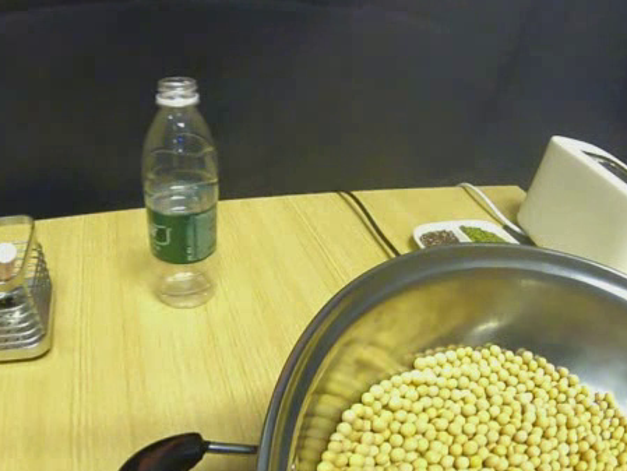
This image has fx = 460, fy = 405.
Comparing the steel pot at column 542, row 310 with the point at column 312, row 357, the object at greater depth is the steel pot at column 542, row 310.
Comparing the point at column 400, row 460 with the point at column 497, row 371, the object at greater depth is the point at column 497, row 371.
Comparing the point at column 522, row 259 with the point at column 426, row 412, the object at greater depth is the point at column 522, row 259.
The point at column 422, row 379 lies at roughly 20 cm from the camera.
